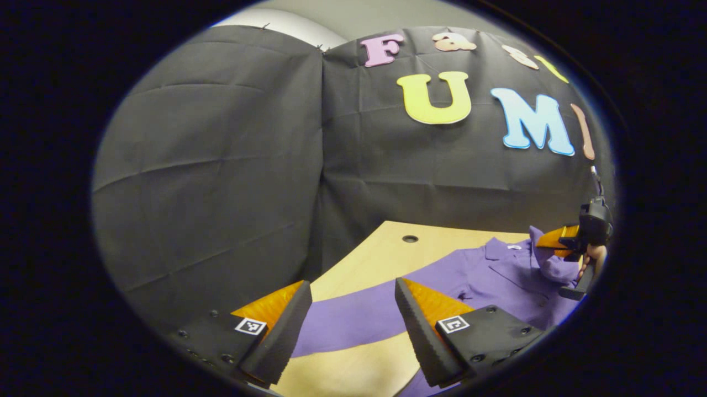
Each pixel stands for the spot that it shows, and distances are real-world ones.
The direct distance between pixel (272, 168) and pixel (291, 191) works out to 184 millimeters.
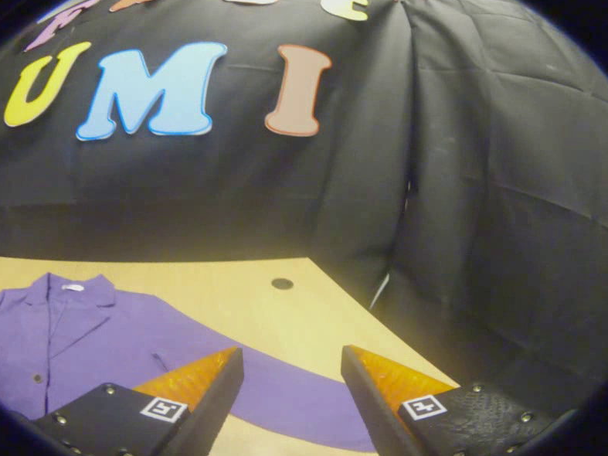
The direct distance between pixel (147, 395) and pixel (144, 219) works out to 677 millimeters.
